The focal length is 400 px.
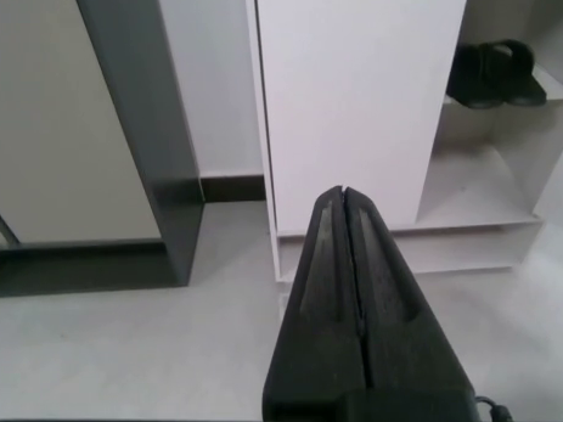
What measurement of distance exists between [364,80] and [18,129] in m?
0.47

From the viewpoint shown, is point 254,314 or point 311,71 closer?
point 311,71

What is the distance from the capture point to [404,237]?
80.6 centimetres

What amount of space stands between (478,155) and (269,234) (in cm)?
48.4

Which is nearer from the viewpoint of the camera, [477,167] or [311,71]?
[311,71]

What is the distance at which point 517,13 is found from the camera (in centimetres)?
70.0

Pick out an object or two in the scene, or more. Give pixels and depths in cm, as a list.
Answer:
- closed door (356, 103): 53.8 cm

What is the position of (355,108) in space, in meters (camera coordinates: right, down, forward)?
(0.103, -0.141, 0.543)

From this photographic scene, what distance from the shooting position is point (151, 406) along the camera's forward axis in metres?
0.62

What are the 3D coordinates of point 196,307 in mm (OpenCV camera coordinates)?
(-158, 180, 753)

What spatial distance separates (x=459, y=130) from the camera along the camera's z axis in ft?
2.80

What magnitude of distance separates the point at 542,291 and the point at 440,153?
34.1 centimetres

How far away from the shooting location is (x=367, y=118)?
0.55m

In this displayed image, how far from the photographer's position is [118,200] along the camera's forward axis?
0.64 metres

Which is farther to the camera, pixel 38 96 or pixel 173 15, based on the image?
pixel 173 15

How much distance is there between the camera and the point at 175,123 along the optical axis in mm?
781

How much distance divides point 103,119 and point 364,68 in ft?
1.16

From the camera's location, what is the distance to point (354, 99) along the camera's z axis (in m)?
0.53
